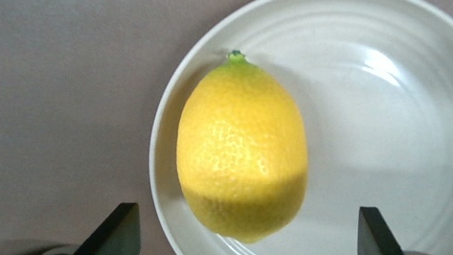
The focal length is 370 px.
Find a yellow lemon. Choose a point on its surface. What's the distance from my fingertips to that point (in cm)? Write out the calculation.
Where the fingertips would meet: at (249, 224), depth: about 16.4 cm
Yellow lemon: at (242, 151), depth: about 15.3 cm
Ahead = object depth - fingertip depth = 15.3 - 16.4 = -1.1 cm
Right of the fingertips: about -0.2 cm
Down from the fingertips: about -3.4 cm
Total distance = sqrt(ahead^2 + right^2 + down^2) = sqrt((-1.1)^2 + (-0.2)^2 + (-3.4)^2) = 3.6 cm
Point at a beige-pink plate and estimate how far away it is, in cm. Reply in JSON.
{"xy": [423, 138], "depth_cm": 21.0}
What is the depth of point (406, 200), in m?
0.216
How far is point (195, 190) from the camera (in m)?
0.160
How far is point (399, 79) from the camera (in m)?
0.204
